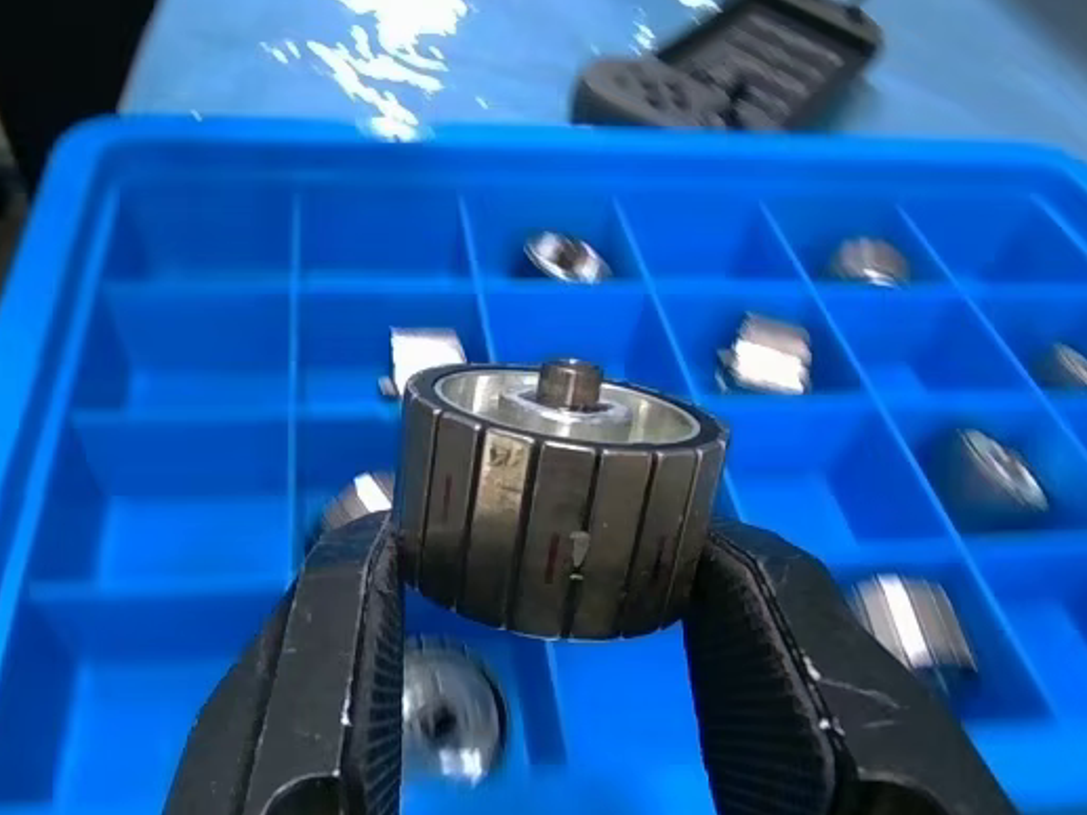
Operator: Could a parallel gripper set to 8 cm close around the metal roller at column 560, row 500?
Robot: Yes
